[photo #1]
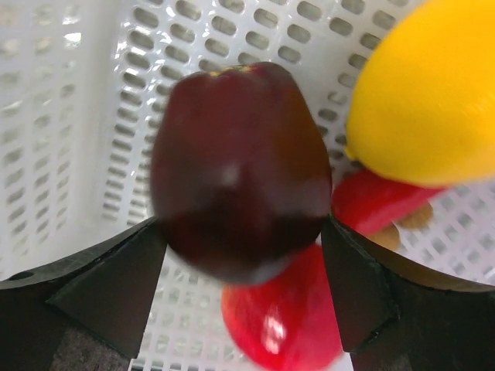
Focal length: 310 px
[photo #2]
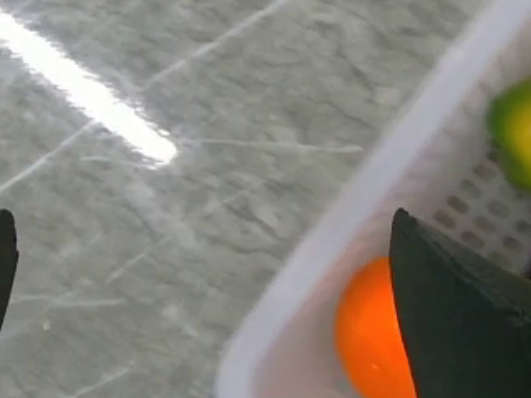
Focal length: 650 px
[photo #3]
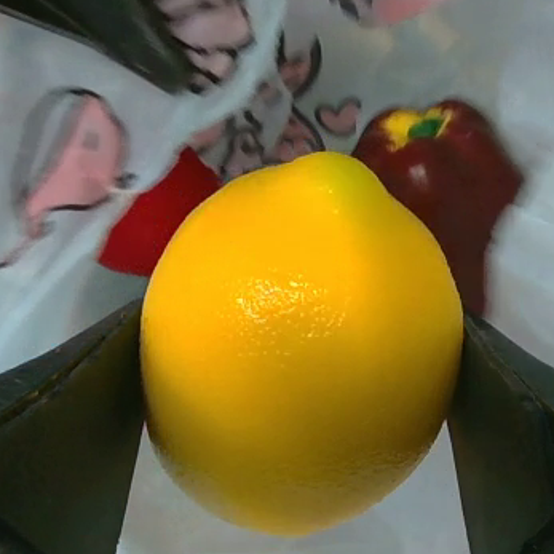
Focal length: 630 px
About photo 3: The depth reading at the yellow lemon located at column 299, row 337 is 11cm.
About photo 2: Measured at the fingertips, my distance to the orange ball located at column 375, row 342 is 14cm.
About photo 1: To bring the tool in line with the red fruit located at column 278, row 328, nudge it right.
